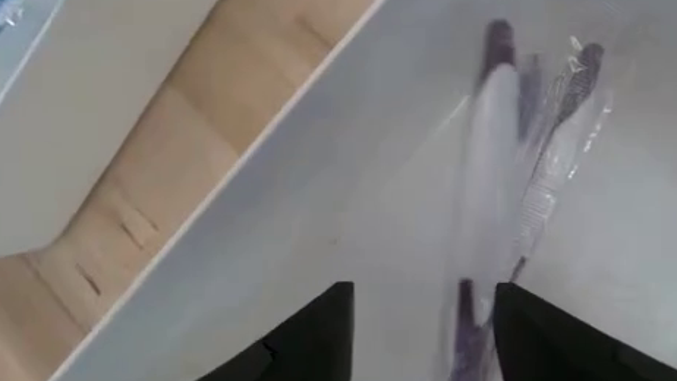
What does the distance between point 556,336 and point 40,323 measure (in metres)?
0.21

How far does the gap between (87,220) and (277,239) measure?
0.279ft

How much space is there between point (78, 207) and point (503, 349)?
178 mm

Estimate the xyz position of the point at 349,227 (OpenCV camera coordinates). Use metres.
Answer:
(0.004, 0.014, 0.171)

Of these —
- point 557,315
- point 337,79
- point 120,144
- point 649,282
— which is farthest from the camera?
point 120,144

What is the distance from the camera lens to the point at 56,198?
0.19 m

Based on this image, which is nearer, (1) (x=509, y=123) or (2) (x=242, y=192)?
(1) (x=509, y=123)

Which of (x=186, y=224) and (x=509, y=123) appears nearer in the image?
(x=509, y=123)

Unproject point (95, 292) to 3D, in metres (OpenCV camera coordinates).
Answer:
(-0.098, 0.042, 0.200)

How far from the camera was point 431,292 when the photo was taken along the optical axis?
156mm

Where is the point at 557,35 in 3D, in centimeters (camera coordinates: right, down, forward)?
(7.3, -5.2, 15.5)

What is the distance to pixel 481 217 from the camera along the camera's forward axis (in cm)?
15.2

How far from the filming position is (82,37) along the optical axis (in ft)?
0.51

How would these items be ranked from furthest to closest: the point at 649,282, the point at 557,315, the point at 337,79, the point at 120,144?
the point at 120,144 > the point at 337,79 > the point at 649,282 > the point at 557,315

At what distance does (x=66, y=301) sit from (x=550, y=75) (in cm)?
20.7

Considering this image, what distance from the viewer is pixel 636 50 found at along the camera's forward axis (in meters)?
0.15

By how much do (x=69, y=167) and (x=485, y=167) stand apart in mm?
150

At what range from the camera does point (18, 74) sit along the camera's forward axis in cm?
14.6

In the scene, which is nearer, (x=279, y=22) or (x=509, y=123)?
(x=509, y=123)

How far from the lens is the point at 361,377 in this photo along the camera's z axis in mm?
163

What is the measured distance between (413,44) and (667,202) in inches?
3.87

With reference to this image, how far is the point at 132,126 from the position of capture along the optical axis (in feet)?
0.65

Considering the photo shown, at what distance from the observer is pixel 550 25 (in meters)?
0.16
